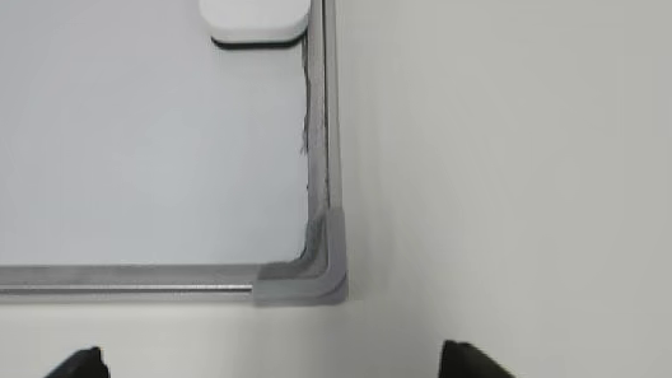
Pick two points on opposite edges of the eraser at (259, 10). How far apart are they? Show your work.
Real span ≈ 6.3 cm
Edges: (200, 10), (308, 10)
Span in pixels = 308 − 200 = 108 px
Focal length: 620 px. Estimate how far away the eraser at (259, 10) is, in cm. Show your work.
Depth = focal length × real span / span in pixels = 620 × 6.3 / 108 = 36.2 cm
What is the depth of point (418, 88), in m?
0.348
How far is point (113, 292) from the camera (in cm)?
31.0
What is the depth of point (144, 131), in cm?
34.4
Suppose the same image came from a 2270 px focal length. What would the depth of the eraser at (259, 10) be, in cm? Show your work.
Depth = focal length × real span / span in pixels = 2270 × 6.3 / 108 = 132.4 cm
